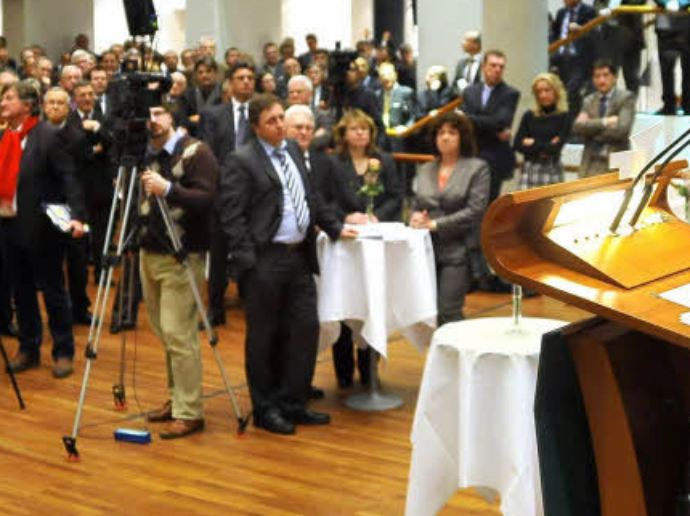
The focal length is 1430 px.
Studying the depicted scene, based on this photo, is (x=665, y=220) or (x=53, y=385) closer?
(x=665, y=220)

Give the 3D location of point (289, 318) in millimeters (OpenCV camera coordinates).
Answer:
(-257, 279, 6771)

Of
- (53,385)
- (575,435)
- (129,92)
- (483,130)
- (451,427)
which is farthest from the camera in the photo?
(483,130)

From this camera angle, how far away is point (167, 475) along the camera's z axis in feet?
20.1

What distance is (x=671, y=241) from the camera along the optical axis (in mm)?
2610

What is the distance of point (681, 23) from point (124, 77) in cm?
536

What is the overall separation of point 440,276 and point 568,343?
16.9ft

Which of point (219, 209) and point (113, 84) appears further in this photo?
point (113, 84)

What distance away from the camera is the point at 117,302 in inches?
362

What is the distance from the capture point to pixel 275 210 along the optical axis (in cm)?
661

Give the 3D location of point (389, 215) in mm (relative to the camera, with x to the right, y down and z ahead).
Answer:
(278, -268, 8971)

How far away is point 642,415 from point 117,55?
11255 millimetres

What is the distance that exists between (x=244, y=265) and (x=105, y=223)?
2.89 meters

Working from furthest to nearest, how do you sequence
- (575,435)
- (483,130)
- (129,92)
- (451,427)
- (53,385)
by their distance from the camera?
(483,130) > (53,385) > (129,92) > (451,427) > (575,435)

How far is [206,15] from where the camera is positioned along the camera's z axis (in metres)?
17.9

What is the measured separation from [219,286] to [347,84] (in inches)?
178

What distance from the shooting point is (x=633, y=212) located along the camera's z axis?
2583mm

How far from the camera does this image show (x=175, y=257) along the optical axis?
6.56 meters

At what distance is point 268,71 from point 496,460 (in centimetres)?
1029

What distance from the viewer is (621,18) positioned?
1070cm

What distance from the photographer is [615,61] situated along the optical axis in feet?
35.0

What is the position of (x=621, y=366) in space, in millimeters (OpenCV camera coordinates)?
(506, 197, 2614)
